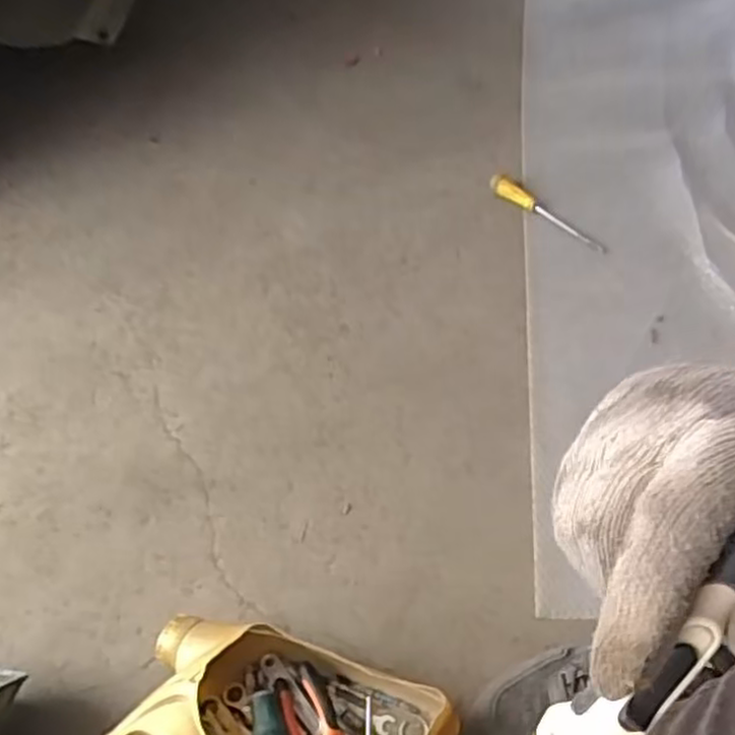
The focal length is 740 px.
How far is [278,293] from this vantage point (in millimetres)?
1054

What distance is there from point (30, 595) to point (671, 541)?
829 mm

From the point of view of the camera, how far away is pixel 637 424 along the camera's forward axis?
0.212 meters

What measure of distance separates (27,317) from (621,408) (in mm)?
1034

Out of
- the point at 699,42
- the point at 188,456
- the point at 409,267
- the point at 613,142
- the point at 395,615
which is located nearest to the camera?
the point at 395,615

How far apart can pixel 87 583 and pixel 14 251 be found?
1.811 ft

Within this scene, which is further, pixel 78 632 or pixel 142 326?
pixel 142 326

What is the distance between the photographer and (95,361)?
105.5 cm

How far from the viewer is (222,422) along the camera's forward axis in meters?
0.948

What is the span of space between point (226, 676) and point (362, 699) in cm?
13.6

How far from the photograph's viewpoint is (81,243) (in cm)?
119.1

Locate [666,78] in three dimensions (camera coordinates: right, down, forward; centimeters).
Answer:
(50.1, -45.8, 125.9)

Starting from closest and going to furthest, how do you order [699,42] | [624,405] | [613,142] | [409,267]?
[624,405] < [409,267] < [613,142] < [699,42]

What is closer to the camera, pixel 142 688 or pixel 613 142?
pixel 142 688

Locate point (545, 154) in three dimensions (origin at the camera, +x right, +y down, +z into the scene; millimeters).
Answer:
(278, -302, 1158)

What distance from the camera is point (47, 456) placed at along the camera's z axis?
3.180ft

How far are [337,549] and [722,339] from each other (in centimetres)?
54.3

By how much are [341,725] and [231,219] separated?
741 mm

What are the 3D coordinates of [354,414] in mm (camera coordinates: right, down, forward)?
(-6, 66, 921)

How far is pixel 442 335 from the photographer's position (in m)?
0.967

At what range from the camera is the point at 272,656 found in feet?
2.403

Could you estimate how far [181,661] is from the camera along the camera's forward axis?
68.5 cm

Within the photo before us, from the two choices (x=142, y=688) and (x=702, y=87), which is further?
(x=702, y=87)
